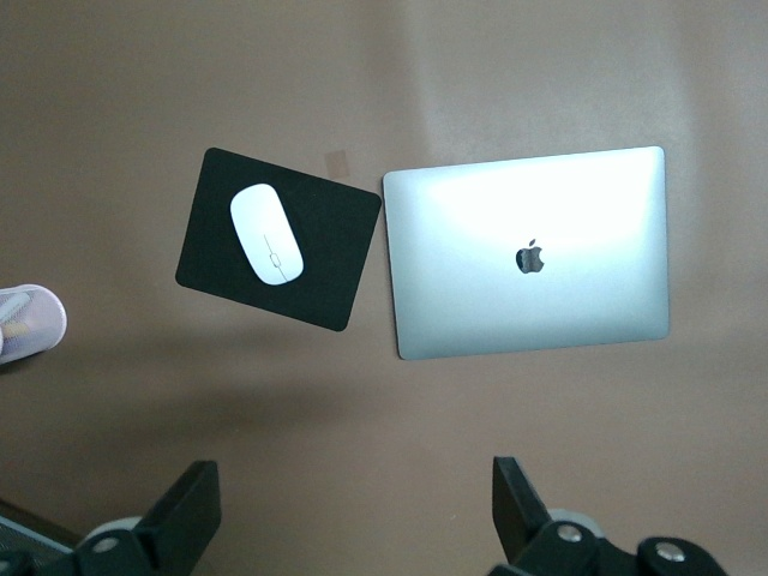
[request] which one's actually smaller, the silver-grey laptop or the white mouse?
[reply] the white mouse
[request] Imagine someone sliding the silver-grey laptop over to the white mouse. Right or left, in the image?
[reply] left
